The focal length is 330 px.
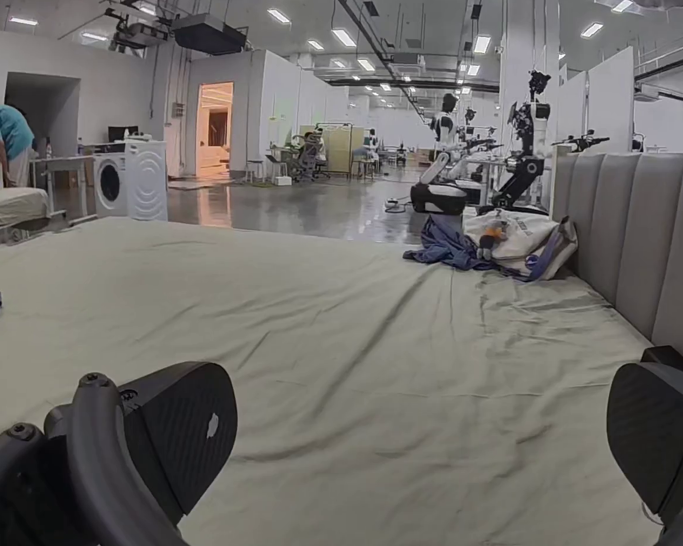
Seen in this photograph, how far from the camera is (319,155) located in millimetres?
7194

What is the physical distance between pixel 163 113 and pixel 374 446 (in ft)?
27.666

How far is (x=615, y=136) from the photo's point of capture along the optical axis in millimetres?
1893

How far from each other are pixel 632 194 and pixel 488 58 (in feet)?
24.986

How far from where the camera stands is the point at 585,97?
93.72 inches

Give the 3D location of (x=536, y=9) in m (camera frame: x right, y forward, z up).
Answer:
(3.376, 4.008, 4.798)

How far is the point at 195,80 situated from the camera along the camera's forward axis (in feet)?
22.753

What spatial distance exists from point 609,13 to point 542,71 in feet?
9.652

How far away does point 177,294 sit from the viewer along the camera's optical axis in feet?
2.344

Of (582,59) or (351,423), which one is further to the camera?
(582,59)

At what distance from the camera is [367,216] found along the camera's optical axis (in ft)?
13.467

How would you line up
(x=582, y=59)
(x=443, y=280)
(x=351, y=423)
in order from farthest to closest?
(x=582, y=59), (x=443, y=280), (x=351, y=423)

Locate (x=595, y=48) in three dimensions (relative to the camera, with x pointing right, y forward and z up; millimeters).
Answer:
(5631, 4826, 5046)

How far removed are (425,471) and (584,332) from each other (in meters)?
0.423

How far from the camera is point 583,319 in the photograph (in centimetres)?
54.9

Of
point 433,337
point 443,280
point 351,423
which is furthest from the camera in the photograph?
point 443,280

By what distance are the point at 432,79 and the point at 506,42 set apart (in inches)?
97.70

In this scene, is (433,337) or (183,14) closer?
(433,337)

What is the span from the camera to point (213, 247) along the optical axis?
105.9 cm

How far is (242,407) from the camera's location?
1.348 ft

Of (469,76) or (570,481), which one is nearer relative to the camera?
(570,481)

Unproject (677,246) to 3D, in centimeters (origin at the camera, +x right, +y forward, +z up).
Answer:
(54.1, 35.5, 1.5)

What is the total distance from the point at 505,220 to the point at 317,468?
0.880 metres
